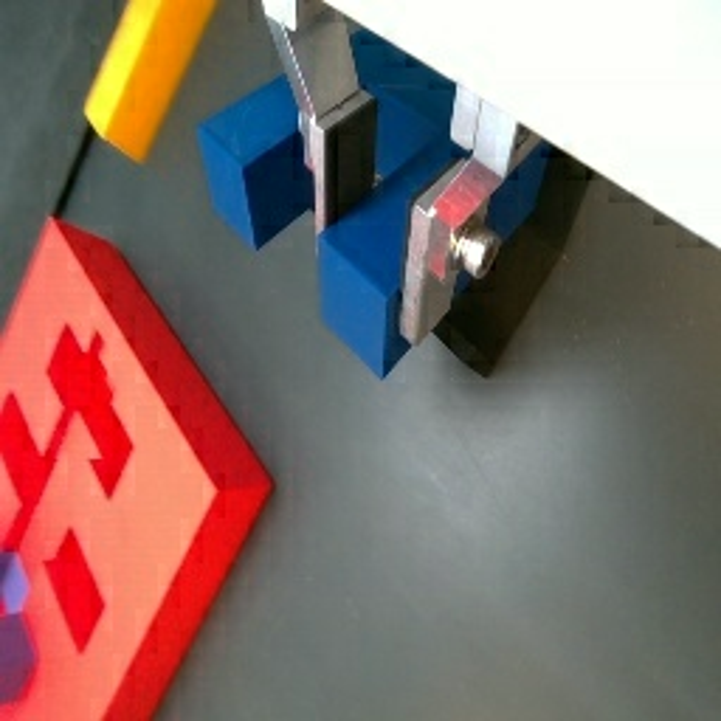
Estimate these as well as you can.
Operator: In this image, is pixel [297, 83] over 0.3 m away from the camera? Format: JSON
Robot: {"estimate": false}
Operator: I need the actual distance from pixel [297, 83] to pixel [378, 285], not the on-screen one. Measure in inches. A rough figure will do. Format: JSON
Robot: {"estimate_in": 2}
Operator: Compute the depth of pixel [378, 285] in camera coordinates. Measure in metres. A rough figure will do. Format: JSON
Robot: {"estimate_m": 0.14}
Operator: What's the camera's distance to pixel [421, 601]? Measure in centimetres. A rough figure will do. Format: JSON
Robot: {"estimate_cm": 23}
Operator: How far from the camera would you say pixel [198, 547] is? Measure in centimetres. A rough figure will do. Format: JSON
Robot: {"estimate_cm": 25}
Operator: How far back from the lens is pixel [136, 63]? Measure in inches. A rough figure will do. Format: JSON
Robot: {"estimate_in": 13}
